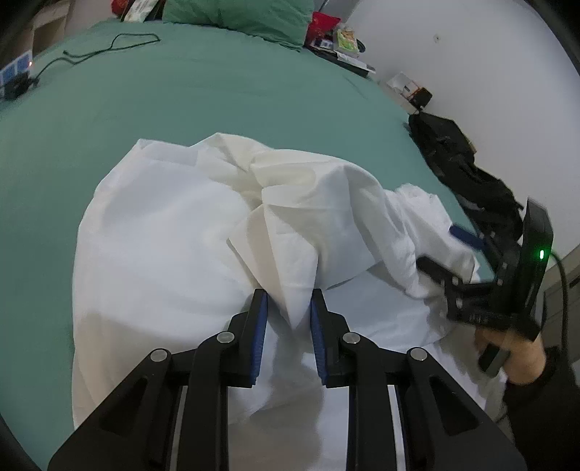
Of the point at (468,306) and the point at (188,312), is the latter farther from the camera? No.
What's the z-distance of the single large white cloth garment @ (174,232) from the camera? No need to be exact. Don't use digits. Twelve centimetres.
depth from camera for the green bed sheet @ (203,97)
No need to be exact. Don't use digits. Twenty-two centimetres.
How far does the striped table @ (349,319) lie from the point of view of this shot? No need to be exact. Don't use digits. Not in the image.
depth from camera for the point at (247,190)
No need to be exact. Don't use digits. Sixteen centimetres.
